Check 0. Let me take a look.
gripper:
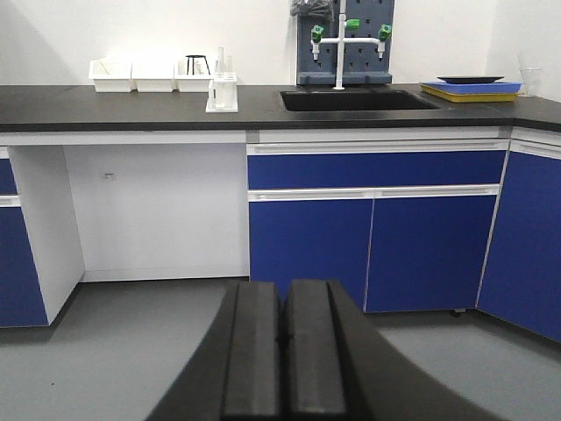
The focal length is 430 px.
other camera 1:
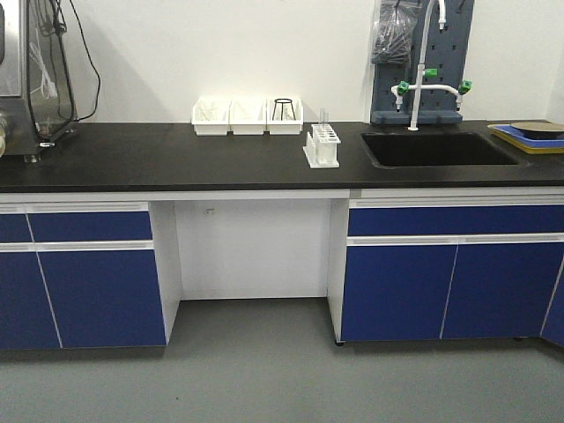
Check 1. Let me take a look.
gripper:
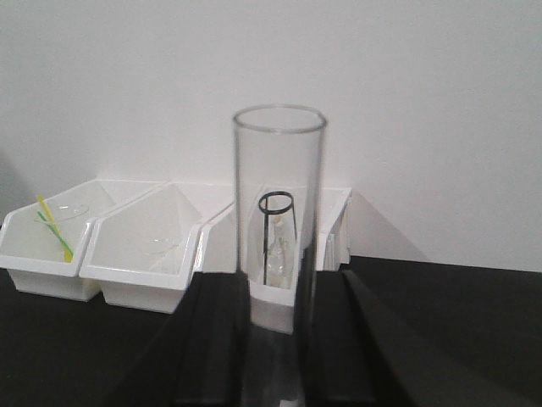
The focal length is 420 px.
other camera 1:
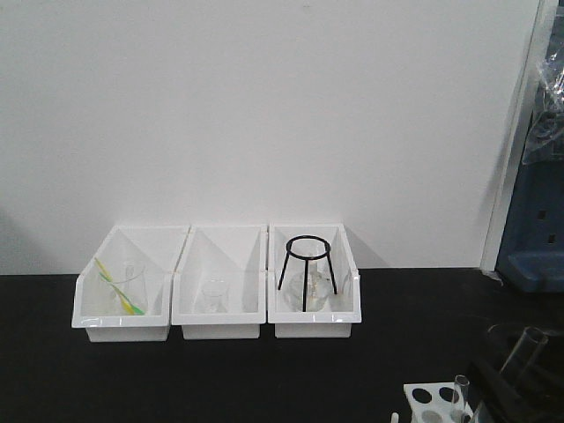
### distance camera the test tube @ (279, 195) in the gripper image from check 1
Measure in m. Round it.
0.1 m

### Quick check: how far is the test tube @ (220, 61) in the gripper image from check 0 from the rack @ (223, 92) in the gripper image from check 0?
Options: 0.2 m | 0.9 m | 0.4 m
0.2 m

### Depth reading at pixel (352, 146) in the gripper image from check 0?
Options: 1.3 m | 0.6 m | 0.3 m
1.3 m

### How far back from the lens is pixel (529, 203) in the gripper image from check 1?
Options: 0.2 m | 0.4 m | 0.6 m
0.6 m

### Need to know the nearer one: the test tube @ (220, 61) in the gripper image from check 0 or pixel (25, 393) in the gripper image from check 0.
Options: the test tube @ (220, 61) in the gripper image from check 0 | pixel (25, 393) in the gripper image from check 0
pixel (25, 393) in the gripper image from check 0

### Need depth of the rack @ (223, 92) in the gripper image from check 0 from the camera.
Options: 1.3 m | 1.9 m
1.3 m

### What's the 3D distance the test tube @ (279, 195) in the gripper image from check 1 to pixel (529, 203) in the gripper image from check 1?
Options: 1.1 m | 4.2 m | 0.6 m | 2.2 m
0.6 m

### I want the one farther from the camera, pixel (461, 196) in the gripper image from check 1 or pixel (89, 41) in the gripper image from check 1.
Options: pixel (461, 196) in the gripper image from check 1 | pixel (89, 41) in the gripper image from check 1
pixel (89, 41) in the gripper image from check 1

